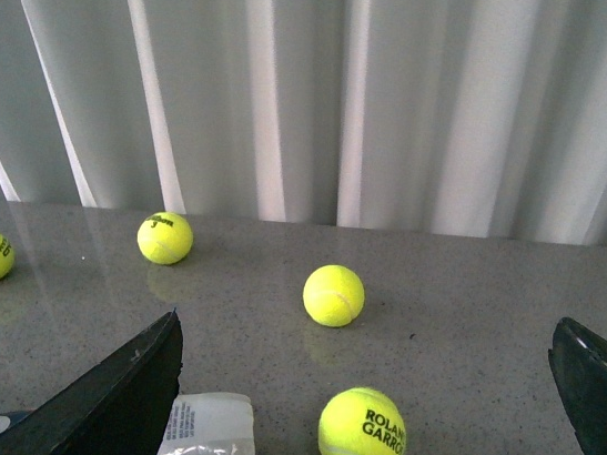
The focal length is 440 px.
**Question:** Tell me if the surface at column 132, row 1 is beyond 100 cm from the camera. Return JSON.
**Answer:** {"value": false}

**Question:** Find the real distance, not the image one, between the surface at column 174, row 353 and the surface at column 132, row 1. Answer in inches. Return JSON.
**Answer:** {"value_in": 22.2}

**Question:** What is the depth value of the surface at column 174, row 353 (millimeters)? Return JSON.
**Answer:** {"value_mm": 97}

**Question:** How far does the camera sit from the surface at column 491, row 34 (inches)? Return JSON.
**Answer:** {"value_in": 20.9}

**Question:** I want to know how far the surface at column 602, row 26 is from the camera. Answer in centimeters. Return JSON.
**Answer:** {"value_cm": 52.2}

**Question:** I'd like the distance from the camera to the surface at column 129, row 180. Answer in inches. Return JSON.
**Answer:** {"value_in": 29.1}

